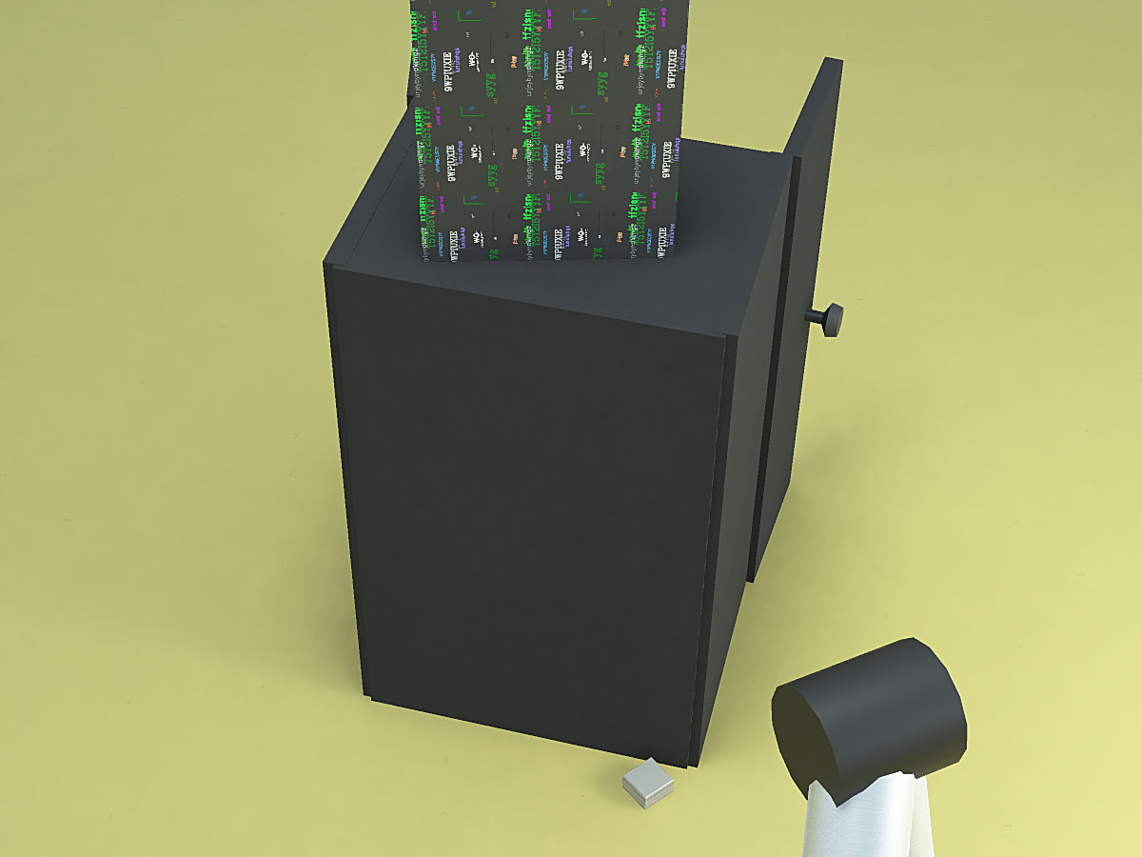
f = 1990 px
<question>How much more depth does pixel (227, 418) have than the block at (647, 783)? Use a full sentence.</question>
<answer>The camera's distance to pixel (227, 418) is greater than its distance to the block at (647, 783) by 0.30 meters.</answer>
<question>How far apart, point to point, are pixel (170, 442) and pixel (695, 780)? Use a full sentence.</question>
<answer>The vector from pixel (170, 442) to pixel (695, 780) has a length of 0.58 meters.</answer>
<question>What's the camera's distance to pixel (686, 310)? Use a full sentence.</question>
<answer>Pixel (686, 310) is at a depth of 1.25 meters.</answer>
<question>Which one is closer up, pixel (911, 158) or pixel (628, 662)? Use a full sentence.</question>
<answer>Looking at pixel (911, 158) and pixel (628, 662), what sits nearer the lens is pixel (628, 662).</answer>
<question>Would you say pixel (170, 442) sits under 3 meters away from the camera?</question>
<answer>Yep</answer>
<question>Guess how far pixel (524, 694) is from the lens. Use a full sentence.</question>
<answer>The depth of pixel (524, 694) is 1.52 meters.</answer>
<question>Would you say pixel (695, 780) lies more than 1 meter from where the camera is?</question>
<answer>Yep</answer>
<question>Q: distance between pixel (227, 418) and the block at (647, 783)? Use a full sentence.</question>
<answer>From pixel (227, 418) to the block at (647, 783) it is 0.55 meters.</answer>
